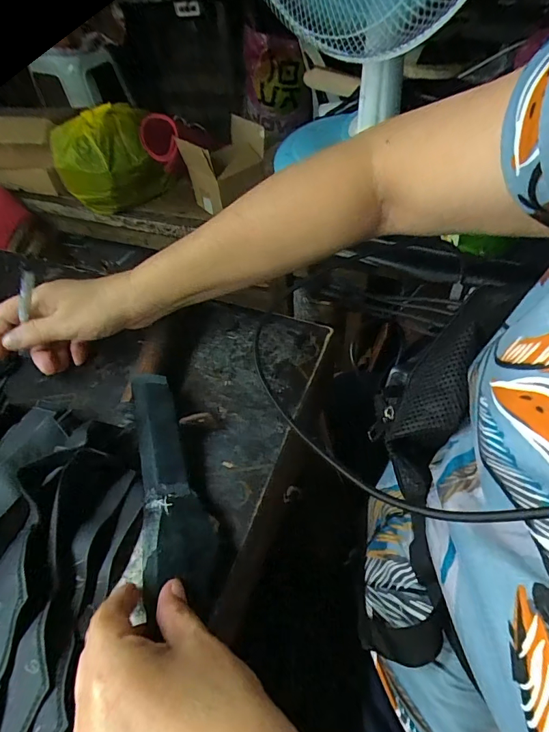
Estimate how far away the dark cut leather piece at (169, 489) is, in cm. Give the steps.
Endpoints: (138, 375), (149, 622)
True size ≈ 17.8 cm
Size in the image = √((149 − 138)² + (622 − 375)²) = 247 px
Focal length ≈ 410 px
Distance from the camera = focal length × true size / size in the image = 410 × 17.8 / 247 = 29.5 cm
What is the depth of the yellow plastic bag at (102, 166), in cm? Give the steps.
Endpoints: (85, 109), (124, 211)
True size ≈ 27.1 cm
Size in the image = √((124 − 85)² + (211 − 109)²) = 109 px
Distance from the camera = focal length × true size / size in the image = 410 × 27.1 / 109 = 101.9 cm
